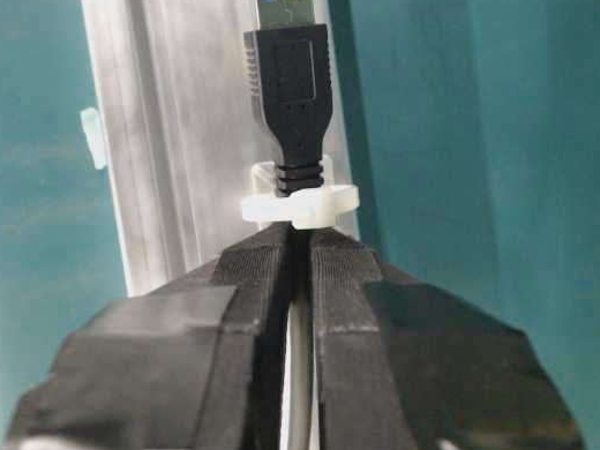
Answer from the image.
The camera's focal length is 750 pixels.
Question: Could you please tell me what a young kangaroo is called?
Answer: A young kangaroo is called a joey.

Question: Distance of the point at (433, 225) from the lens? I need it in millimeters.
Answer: roughly 218 millimeters

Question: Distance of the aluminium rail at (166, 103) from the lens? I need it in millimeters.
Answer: roughly 185 millimeters

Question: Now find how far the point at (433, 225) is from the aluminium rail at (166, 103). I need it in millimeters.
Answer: roughly 85 millimeters

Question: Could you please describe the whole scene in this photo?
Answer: A black USB cable end runs along a silvery metal rail, passing through a white plastic clip. Two dark, ridged gripper fingers reach in from the bottom of the view. The surface behind everything is teal.

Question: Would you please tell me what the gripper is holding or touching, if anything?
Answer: The gripper's fingers are closed around or very near a black cable, though it is hard to be sure they are touching it.

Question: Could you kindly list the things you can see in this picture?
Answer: I can see a black USB plug and its cable, a white plastic clip, a silvery metal rail, a teal surface and two dark gripper fingers.

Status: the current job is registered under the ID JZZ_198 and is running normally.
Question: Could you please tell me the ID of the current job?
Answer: JZZ_198

